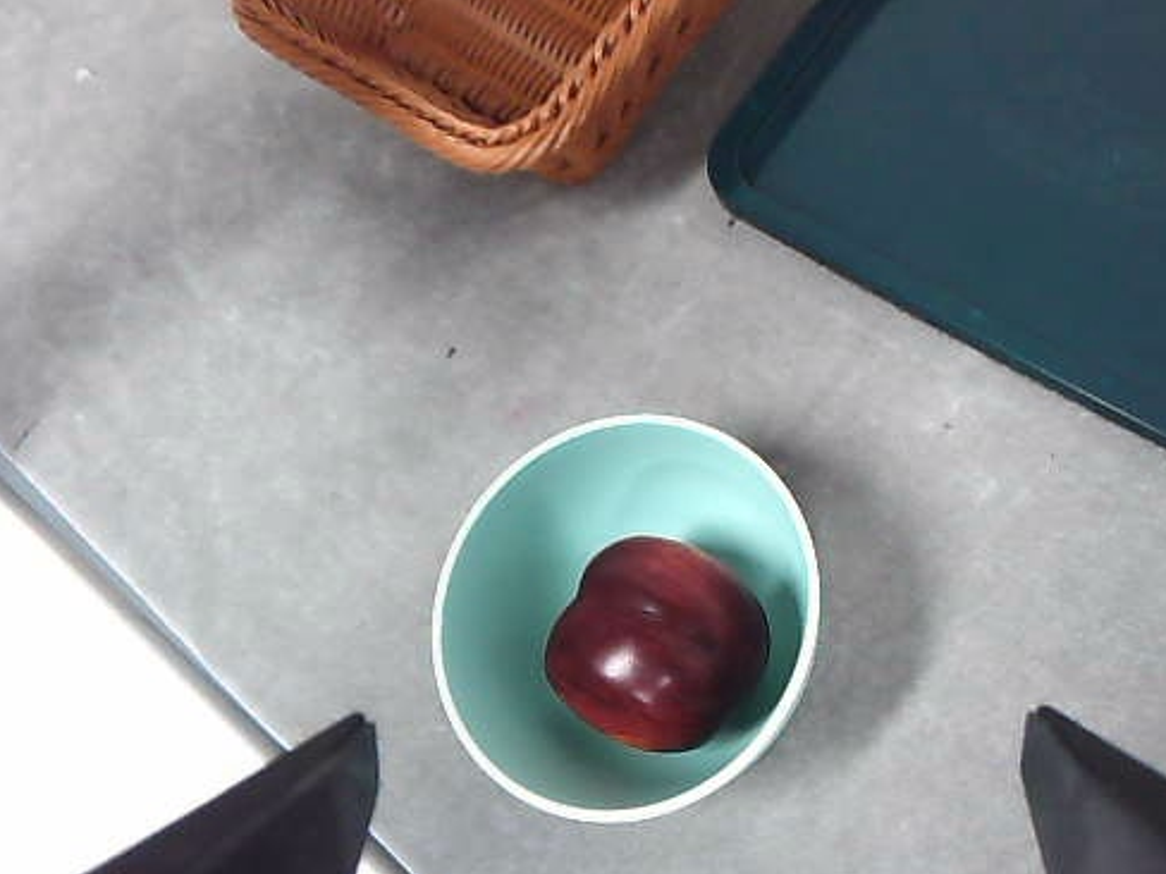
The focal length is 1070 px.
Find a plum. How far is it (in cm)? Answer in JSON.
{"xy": [660, 643], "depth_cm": 30.4}
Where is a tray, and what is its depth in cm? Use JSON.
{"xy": [1112, 185], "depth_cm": 36.5}
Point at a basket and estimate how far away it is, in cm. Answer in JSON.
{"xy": [493, 27], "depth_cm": 46.7}
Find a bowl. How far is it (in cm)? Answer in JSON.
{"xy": [502, 600], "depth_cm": 34.4}
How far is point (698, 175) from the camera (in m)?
0.420
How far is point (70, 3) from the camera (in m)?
0.575
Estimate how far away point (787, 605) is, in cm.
33.9
